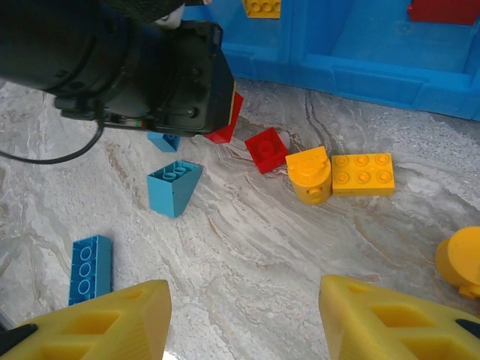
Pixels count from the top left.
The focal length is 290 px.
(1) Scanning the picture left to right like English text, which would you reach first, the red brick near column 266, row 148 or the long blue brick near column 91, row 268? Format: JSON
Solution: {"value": "the long blue brick"}
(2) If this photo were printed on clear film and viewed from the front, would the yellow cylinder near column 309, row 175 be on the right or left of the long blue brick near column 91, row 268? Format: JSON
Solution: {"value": "right"}
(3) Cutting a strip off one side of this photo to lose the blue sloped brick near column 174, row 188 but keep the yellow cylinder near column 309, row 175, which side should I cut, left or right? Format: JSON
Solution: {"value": "left"}
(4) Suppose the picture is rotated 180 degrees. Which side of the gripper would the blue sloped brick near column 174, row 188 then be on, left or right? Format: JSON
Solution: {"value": "right"}
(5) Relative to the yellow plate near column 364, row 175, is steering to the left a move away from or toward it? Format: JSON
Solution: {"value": "away from"}
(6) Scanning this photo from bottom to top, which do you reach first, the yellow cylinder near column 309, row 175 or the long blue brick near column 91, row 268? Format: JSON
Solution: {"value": "the long blue brick"}
